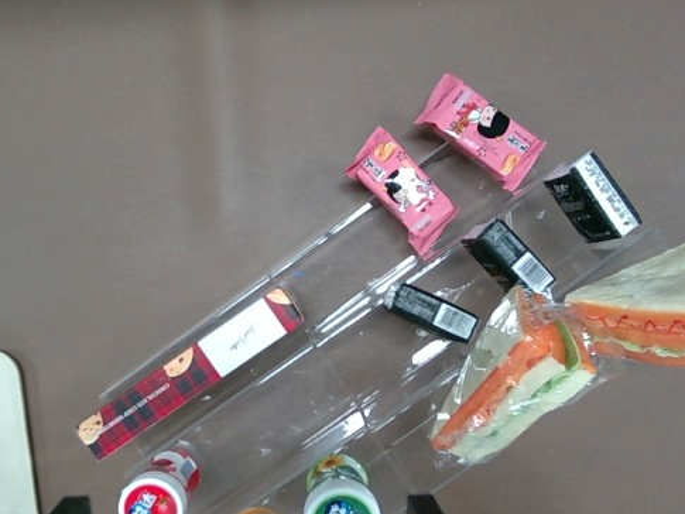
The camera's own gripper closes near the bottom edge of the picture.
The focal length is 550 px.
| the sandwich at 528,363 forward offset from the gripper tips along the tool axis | 210 millimetres |
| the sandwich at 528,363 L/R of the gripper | right |
